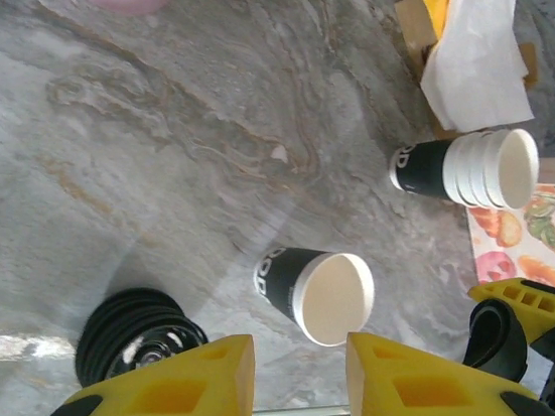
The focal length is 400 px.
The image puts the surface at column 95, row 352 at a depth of 11 inches.
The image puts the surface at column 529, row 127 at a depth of 29 inches.
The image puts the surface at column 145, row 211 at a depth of 15 inches.
